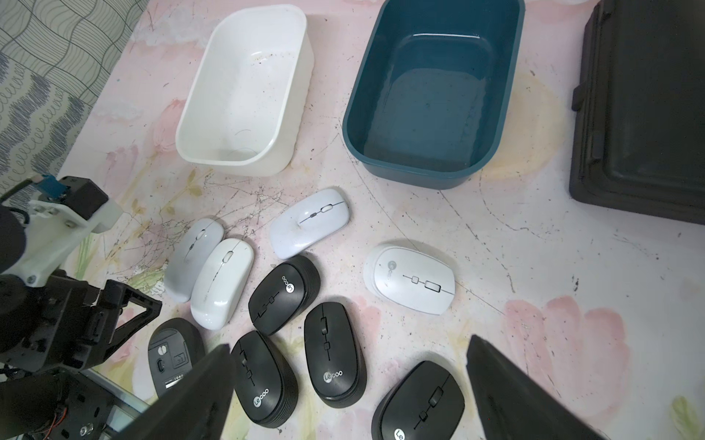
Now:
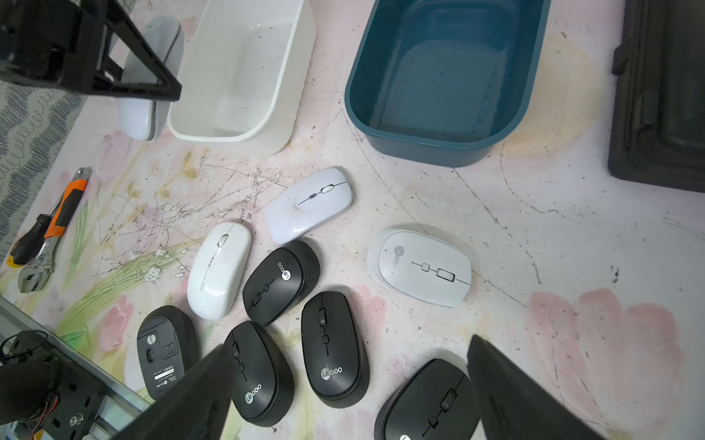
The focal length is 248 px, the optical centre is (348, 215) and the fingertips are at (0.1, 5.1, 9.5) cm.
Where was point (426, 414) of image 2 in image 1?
[416, 410]
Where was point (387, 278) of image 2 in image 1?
[381, 289]
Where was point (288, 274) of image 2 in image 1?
[292, 287]
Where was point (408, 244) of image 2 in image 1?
[400, 259]
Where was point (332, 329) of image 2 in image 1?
[333, 336]
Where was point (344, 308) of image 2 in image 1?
[343, 317]
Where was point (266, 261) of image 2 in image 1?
[271, 275]
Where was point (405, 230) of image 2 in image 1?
[397, 246]
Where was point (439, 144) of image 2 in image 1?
[426, 173]
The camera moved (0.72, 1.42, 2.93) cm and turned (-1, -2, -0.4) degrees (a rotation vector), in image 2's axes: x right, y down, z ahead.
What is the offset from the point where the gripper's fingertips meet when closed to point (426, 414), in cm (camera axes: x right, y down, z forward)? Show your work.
Match in image 1: (416, 410)
Lens distortion: small
Without the rotation = (416, 410) rotated by (1, 2, 0.4) degrees = (423, 405)
Shift in y = 405 - 414 = -9 px, too small to triangulate
Depth ≈ 20.5 cm
Right of the camera ≈ 6.4 cm
Down from the camera ≈ 15.4 cm
Offset = (right, down, depth) - fingertips = (6.4, 15.4, 20.5) - (0.1, 5.1, 9.5) = (6.3, 10.3, 11.0) cm
Between the fingers? no
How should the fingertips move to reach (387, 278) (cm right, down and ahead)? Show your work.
Match in image 1: (381, 289)
Lens distortion: small
Without the rotation = (381, 289) rotated by (1, 2, 0.4) degrees = (389, 285)
Shift in y = 285 - 278 = 7 px, too small to triangulate
Depth ≈ 23.5 cm
Right of the camera ≈ 3.7 cm
Down from the camera ≈ 5.6 cm
Offset = (right, down, depth) - fingertips = (3.7, 5.6, 23.5) - (0.1, 5.1, 9.5) = (3.6, 0.5, 14.0) cm
Between the fingers? no
